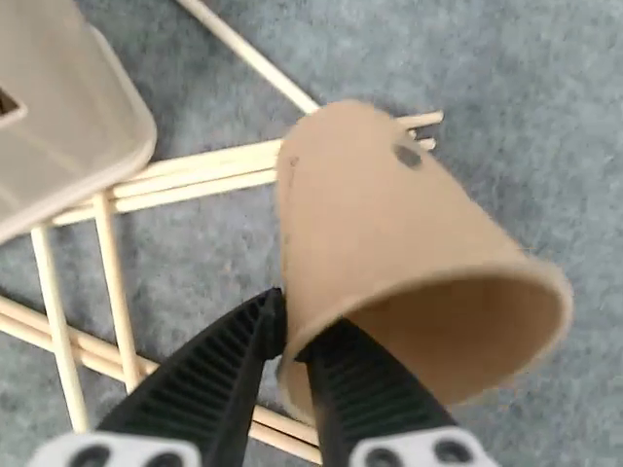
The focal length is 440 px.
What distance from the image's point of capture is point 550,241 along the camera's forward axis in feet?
0.663

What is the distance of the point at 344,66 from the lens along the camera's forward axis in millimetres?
195

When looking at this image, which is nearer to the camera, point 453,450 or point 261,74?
point 453,450

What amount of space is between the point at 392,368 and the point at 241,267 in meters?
0.098

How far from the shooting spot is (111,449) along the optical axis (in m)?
0.071

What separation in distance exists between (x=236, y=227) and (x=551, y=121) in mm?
153

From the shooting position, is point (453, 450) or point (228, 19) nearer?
point (453, 450)

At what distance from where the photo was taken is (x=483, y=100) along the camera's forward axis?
0.663 ft

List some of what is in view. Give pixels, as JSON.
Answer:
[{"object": "brown paper cup", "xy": [409, 252]}]

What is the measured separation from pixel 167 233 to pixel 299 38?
102mm

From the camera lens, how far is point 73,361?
0.563 feet

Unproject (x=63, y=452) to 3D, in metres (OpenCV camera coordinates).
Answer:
(-0.041, 0.035, 0.070)

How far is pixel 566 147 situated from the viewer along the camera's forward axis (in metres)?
0.206

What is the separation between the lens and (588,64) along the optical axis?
21.0 centimetres

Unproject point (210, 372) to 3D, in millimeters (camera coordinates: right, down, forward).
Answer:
(-24, 30, 96)

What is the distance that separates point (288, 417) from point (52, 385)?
0.094m

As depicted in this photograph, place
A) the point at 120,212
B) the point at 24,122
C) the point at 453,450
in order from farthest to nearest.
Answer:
1. the point at 120,212
2. the point at 24,122
3. the point at 453,450

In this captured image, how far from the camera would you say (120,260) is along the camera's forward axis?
17.9 cm
